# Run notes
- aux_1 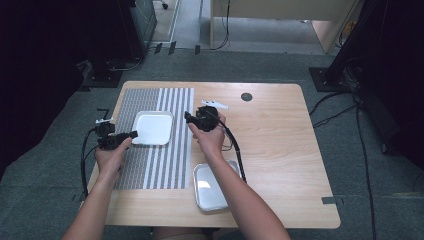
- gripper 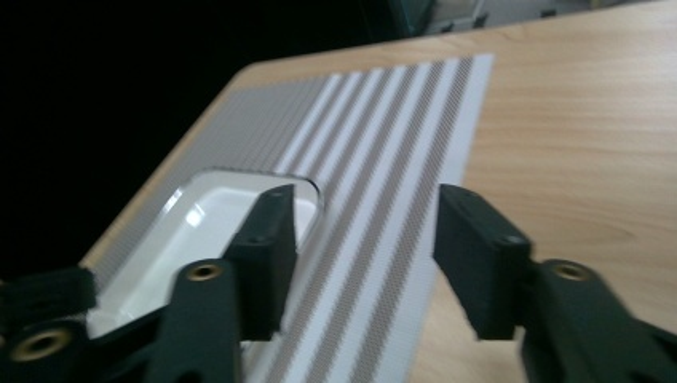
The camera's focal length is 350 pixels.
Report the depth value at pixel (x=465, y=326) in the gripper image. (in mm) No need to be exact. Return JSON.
{"result_mm": 156}

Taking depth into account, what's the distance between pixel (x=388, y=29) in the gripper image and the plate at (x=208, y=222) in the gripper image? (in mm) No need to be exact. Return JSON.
{"result_mm": 928}

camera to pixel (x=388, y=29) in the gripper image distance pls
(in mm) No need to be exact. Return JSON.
{"result_mm": 1018}

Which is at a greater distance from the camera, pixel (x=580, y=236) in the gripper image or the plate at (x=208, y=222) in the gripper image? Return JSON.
{"result": "plate at (x=208, y=222) in the gripper image"}

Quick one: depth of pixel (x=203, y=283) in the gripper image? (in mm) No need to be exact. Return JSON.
{"result_mm": 66}

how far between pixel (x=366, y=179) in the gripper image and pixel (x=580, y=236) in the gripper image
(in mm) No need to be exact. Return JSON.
{"result_mm": 125}

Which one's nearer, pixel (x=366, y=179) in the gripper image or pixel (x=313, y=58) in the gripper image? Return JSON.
{"result": "pixel (x=366, y=179) in the gripper image"}

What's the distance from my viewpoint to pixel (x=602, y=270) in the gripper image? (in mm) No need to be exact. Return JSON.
{"result_mm": 146}

